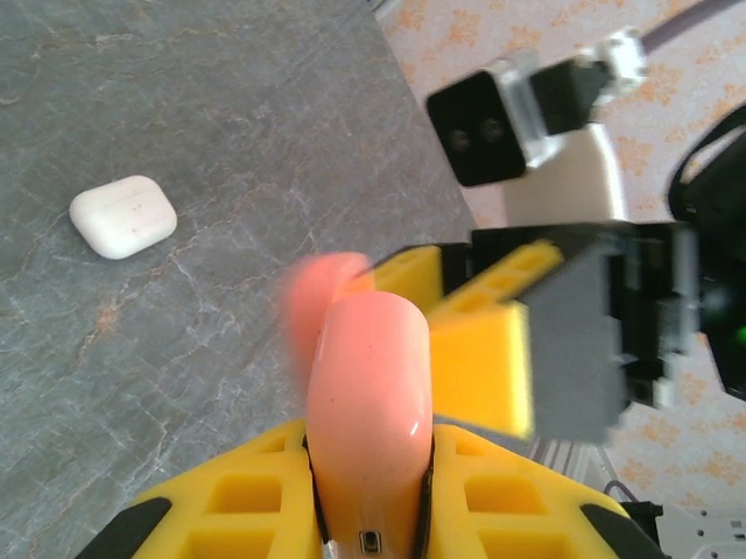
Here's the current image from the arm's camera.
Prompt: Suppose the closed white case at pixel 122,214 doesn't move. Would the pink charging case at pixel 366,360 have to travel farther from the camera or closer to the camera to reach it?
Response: farther

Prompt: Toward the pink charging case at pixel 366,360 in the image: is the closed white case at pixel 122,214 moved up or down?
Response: down

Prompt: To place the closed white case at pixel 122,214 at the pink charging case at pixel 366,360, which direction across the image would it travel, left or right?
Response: right

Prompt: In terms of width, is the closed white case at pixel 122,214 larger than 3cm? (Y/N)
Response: Y

